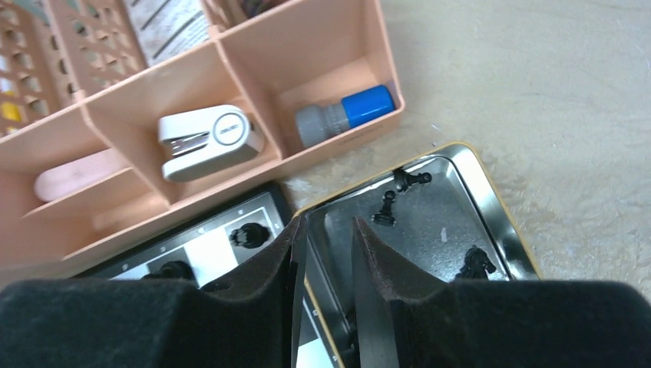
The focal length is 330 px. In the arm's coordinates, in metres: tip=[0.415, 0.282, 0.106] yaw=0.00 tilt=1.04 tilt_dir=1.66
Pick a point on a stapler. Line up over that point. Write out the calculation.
Stapler: pixel (211, 139)
Going straight down, the gripper lands at: (348, 227)
Offset right in the image ≈ -0.077 m
Offset up in the image ≈ 0.051 m
Image right, in the arm's axes = (cos(yaw), sin(yaw)) = (cos(0.00), sin(0.00)) = (1.000, 0.000)
Image up, in the arm's axes = (-sin(yaw), cos(yaw)) = (0.000, 1.000)
Move = offset right × image right + offset up × image up = -0.077 × (1.000, 0.000) + 0.051 × (0.000, 1.000) = (-0.077, 0.051) m
Goal = tip + move = (0.415, 0.282) + (-0.077, 0.051) = (0.338, 0.333) m
Length of the move = √((-0.077)² + 0.051²) = 0.092 m
Lined up before moving (within 0.02 m)? 0.092 ≥ 0.02, so no
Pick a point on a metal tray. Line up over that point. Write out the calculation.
Metal tray: pixel (451, 215)
Going straight down, the gripper lands at: (348, 227)
Offset right in the image ≈ 0.071 m
Offset up in the image ≈ 0.009 m
Image right, in the arm's axes = (cos(yaw), sin(yaw)) = (cos(0.00), sin(0.00)) = (1.000, 0.000)
Image up, in the arm's axes = (-sin(yaw), cos(yaw)) = (0.000, 1.000)
Move = offset right × image right + offset up × image up = 0.071 × (1.000, 0.000) + 0.009 × (0.000, 1.000) = (0.071, 0.009) m
Goal = tip + move = (0.415, 0.282) + (0.071, 0.009) = (0.486, 0.291) m
Length of the move = √(0.071² + 0.009²) = 0.072 m
Lined up before moving (within 0.02 m)? 0.072 ≥ 0.02, so no
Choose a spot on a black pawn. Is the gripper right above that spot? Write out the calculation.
Black pawn: pixel (383, 218)
Going straight down, the gripper lands at: (348, 227)
Offset right in the image ≈ 0.025 m
Offset up in the image ≈ 0.006 m
Image right, in the arm's axes = (cos(yaw), sin(yaw)) = (cos(0.00), sin(0.00)) = (1.000, 0.000)
Image up, in the arm's axes = (-sin(yaw), cos(yaw)) = (0.000, 1.000)
Move = offset right × image right + offset up × image up = 0.025 × (1.000, 0.000) + 0.006 × (0.000, 1.000) = (0.025, 0.006) m
Goal = tip + move = (0.415, 0.282) + (0.025, 0.006) = (0.440, 0.288) m
Length of the move = √(0.025² + 0.006²) = 0.026 m
Lined up (within 0.02 m)? 0.026 ≥ 0.02, so no
